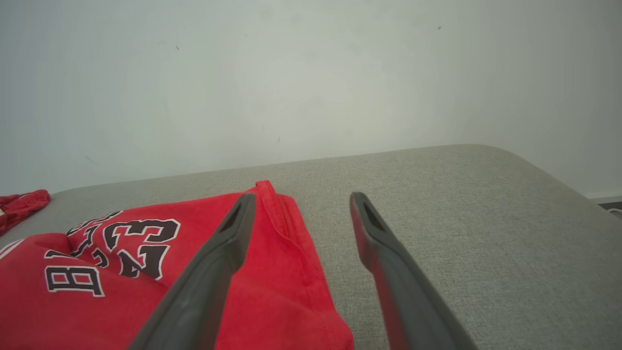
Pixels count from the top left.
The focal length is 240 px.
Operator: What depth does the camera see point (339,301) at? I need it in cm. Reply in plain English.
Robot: Measured from the camera, point (339,301) is 18.9 centimetres away.
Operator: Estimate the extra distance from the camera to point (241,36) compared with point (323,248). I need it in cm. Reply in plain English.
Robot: Behind point (323,248), at a greater camera distance, sits point (241,36), by 24.6 centimetres.
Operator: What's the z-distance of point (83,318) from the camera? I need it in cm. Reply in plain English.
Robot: Point (83,318) has a depth from the camera of 18.9 centimetres.
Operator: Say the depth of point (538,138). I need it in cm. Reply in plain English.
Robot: From the look of it, point (538,138) is 52.5 centimetres from the camera.
